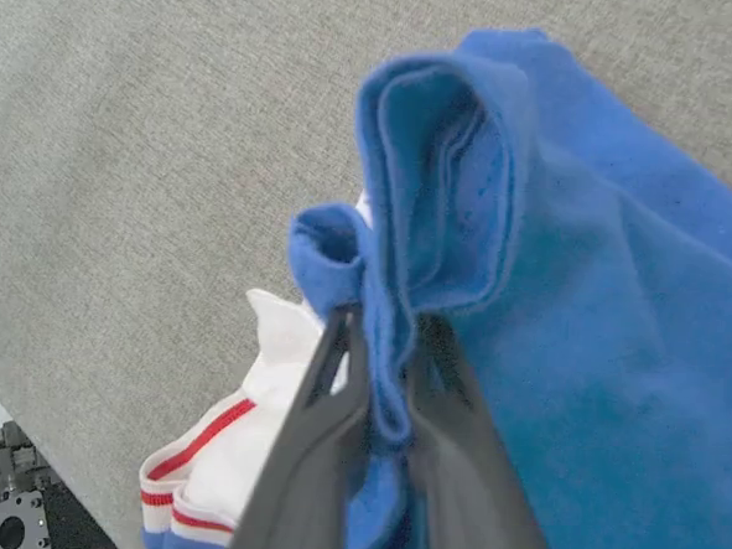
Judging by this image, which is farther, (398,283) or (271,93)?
(271,93)

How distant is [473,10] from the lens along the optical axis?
0.19 m

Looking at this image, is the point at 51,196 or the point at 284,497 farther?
the point at 51,196

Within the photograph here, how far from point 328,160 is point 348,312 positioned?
0.11 metres

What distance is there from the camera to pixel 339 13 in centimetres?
20.5

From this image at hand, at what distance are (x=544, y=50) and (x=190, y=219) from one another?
130mm

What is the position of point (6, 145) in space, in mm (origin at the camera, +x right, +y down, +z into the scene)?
(-154, -55, 263)

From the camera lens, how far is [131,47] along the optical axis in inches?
9.38

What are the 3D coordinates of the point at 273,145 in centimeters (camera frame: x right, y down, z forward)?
(-3.1, -4.3, 20.6)

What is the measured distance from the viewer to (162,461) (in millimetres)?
193

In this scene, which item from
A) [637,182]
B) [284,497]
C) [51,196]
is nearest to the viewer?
[284,497]

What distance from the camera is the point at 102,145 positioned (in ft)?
0.78

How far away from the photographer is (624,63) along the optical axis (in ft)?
0.56

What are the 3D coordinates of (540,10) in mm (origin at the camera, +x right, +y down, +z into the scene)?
(53, -81, 181)

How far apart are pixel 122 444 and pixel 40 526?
0.31m

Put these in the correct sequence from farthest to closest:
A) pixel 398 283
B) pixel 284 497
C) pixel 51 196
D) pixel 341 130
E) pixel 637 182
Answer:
1. pixel 51 196
2. pixel 341 130
3. pixel 637 182
4. pixel 398 283
5. pixel 284 497

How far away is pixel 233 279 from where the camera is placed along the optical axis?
0.21 m

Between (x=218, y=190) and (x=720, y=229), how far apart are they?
6.06 inches

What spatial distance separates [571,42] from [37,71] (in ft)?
0.72

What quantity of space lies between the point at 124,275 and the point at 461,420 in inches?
7.17

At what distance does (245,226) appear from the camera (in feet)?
0.68

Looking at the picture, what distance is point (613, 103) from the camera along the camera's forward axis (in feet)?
0.53

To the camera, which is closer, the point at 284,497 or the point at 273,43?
the point at 284,497
